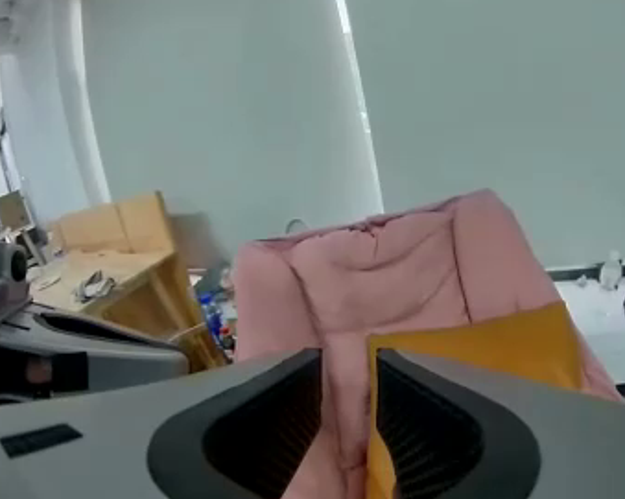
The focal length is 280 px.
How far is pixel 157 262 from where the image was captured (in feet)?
3.652

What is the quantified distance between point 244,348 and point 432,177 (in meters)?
0.690

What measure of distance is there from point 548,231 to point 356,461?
2.739ft

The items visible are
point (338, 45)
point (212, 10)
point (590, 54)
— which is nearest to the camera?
point (590, 54)

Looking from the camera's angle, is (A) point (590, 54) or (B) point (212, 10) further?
(B) point (212, 10)

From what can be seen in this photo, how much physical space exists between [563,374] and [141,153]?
1782mm

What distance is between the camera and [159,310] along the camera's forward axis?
4.122 ft

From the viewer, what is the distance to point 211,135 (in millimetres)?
1095

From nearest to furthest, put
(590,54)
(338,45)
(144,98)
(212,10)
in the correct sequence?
(590,54)
(338,45)
(212,10)
(144,98)

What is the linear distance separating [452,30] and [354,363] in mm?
886

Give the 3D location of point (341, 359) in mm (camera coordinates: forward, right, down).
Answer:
(572, 58, 233)

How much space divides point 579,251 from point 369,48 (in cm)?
94.8

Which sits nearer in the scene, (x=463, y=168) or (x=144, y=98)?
(x=463, y=168)

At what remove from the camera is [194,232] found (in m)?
1.404

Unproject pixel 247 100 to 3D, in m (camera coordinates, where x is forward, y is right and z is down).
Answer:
(0.959, -0.258, -0.555)

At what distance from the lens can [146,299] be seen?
1233mm

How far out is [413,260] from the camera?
561 mm

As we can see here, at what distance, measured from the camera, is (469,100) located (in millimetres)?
629

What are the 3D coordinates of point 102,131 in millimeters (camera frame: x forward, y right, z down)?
(1404, -1282, -654)

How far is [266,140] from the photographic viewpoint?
39.57 inches

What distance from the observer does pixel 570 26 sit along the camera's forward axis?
15.79 inches

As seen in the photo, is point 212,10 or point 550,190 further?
point 212,10

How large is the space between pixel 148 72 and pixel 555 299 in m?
1.692
